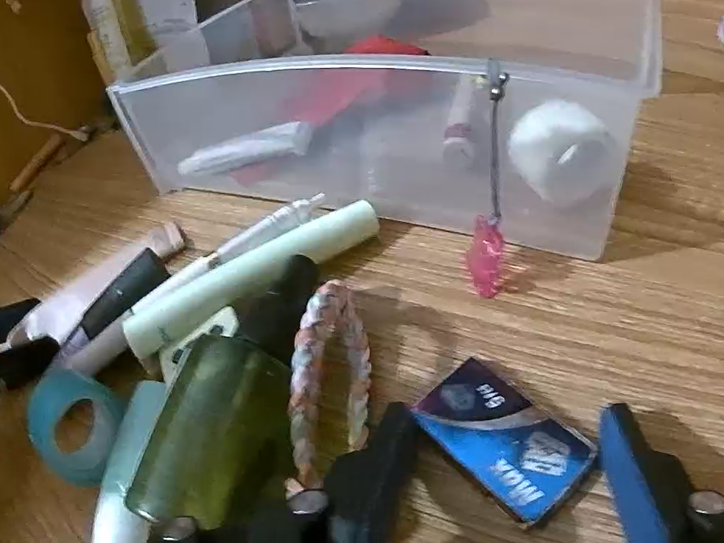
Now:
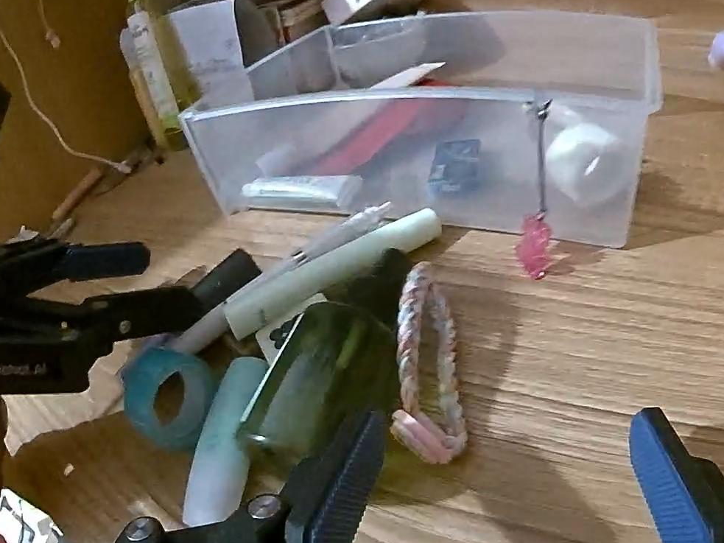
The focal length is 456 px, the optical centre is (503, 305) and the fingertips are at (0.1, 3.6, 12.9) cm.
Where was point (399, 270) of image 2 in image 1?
[303, 291]
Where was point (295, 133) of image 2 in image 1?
[234, 106]
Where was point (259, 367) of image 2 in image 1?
[163, 394]
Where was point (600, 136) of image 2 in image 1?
[580, 121]
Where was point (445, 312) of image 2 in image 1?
[362, 340]
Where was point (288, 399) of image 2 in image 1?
[173, 454]
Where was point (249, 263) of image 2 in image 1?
[157, 266]
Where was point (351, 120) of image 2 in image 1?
[295, 91]
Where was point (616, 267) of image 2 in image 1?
[587, 286]
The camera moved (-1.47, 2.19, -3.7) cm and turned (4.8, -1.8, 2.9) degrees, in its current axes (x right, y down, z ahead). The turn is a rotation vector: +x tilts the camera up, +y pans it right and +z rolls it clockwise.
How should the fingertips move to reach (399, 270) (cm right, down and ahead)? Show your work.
Match in image 1: (303, 291)
Lens distortion: too large to triangulate
Estimated depth ~ 17.1 cm
Right of the camera = (x - centre x) * depth / focal length = (399 - 503) * 17.1 / 456 = -3.9 cm
Down from the camera = (y - centre y) * depth / focal length = (270 - 305) * 17.1 / 456 = -1.3 cm
Offset = (right, down, depth) - fingertips = (-3.9, -1.3, 17.1) - (0.1, 3.6, 12.9) = (-4.0, -4.9, 4.2) cm
Between the fingers? no
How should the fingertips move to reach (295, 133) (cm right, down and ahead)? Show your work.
Match in image 1: (234, 106)
Lens distortion: too large to triangulate
Estimated depth ~ 20.0 cm
Right of the camera ~ -10.4 cm
Down from the camera ~ -8.6 cm
Offset = (right, down, depth) - fingertips = (-10.4, -8.6, 20.0) - (0.1, 3.6, 12.9) = (-10.5, -12.2, 7.1) cm
Between the fingers? no
